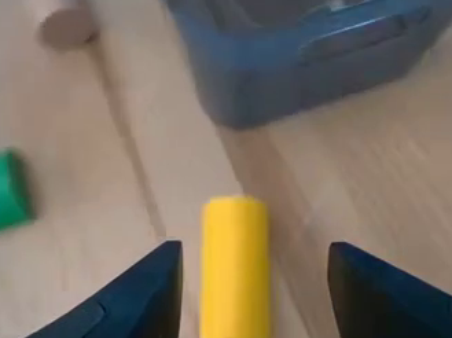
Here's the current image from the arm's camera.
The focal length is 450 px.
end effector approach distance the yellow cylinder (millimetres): 63
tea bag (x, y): No tea bag in this image
